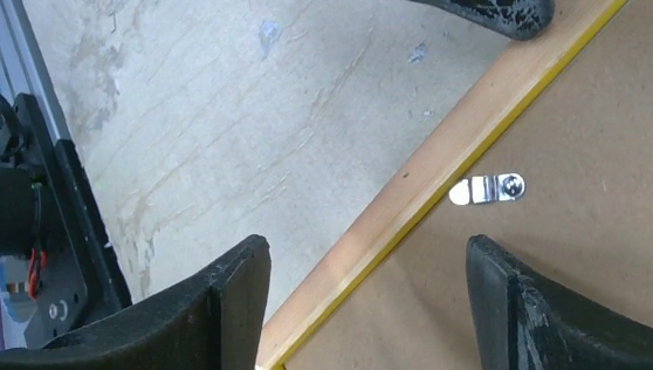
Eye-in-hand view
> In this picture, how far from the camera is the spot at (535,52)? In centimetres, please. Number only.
13.9
